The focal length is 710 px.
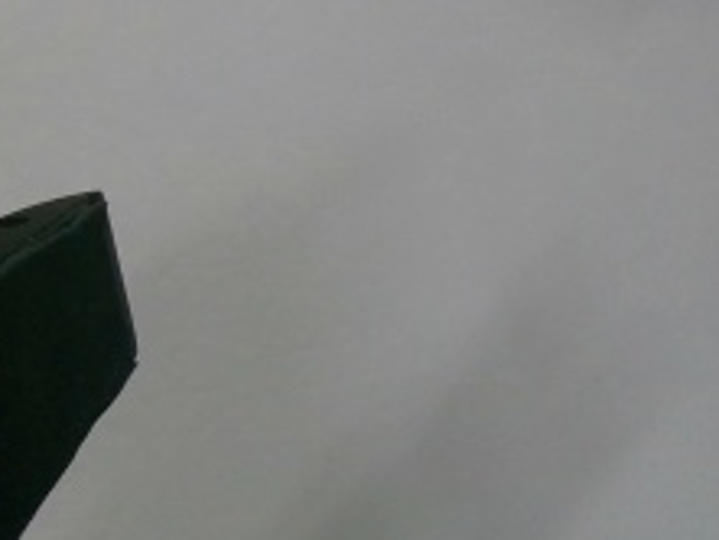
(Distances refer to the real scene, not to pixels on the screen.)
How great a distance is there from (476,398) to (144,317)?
0.283 feet

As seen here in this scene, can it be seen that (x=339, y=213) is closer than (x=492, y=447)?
No

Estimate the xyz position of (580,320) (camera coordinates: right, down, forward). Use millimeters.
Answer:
(57, 13, 178)

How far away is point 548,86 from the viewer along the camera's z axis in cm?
22.1

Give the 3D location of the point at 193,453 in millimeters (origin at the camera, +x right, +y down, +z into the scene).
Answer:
(-37, 42, 166)

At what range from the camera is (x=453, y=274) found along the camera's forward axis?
0.613 feet

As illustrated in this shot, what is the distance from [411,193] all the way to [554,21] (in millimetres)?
89

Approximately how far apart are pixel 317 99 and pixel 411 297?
7.6 cm

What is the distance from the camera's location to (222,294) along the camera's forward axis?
188 millimetres

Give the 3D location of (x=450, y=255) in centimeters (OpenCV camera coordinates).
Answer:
(2.5, -0.4, 19.0)

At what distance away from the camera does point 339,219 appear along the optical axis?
0.199 m

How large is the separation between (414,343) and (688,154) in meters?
0.104

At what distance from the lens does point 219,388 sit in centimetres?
17.4

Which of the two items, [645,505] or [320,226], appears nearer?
[645,505]

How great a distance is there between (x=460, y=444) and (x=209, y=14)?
168 mm

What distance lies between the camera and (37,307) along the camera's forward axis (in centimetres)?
7.4

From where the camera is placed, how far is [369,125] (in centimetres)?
21.6

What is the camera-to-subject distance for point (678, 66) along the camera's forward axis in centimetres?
22.3

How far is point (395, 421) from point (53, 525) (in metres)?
0.077

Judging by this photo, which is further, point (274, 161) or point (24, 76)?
point (24, 76)

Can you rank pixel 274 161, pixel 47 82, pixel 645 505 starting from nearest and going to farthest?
1. pixel 645 505
2. pixel 274 161
3. pixel 47 82

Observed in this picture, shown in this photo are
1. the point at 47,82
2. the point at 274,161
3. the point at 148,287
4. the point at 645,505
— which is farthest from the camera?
the point at 47,82

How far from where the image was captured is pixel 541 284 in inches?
7.23
